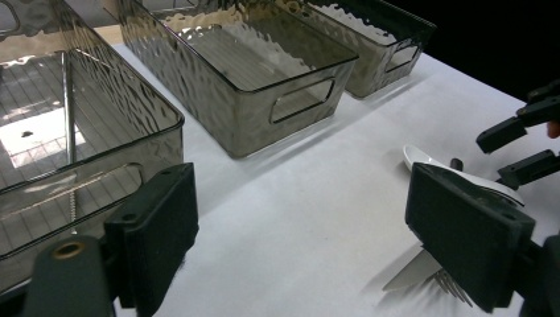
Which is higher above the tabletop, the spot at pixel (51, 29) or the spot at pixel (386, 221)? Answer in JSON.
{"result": "spot at pixel (51, 29)"}
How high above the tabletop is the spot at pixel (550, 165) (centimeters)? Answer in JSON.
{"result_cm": 6}
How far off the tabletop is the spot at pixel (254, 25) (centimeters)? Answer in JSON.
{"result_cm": 4}
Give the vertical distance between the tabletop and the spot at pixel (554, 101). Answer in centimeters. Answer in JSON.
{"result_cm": 9}
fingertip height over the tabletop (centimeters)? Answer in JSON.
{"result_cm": 12}
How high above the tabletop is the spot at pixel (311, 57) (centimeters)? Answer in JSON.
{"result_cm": 4}
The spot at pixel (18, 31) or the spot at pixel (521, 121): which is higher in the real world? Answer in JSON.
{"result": "spot at pixel (521, 121)"}
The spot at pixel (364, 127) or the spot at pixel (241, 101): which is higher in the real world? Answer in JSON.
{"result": "spot at pixel (241, 101)"}
